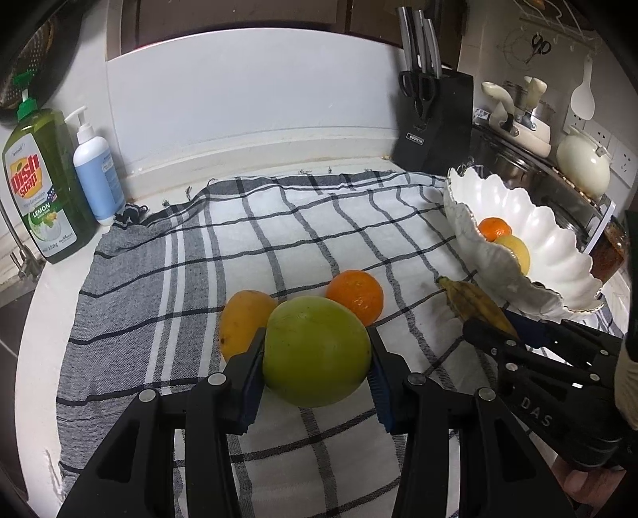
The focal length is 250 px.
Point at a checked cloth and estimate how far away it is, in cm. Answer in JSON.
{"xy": [162, 277], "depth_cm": 21.2}
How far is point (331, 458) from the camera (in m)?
0.12
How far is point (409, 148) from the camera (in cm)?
40.1
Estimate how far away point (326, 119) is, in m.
0.38
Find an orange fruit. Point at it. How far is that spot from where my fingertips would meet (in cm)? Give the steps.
Where the fingertips would meet: pixel (315, 334), depth ≈ 13.1 cm
Orange fruit: pixel (355, 290), depth ≈ 17.6 cm
Forward = object depth − fingertip depth = 17.6 − 13.1 = 4.5 cm
Right of the fingertips ≈ 2.9 cm
Down from the fingertips ≈ -2.1 cm
Total distance = √(forward² + right² + down²) = √(4.5² + 2.9² + (-2.1)²) = 5.8 cm
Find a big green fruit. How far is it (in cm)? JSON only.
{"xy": [318, 353], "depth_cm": 8.0}
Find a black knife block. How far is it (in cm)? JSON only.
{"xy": [435, 144], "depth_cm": 35.7}
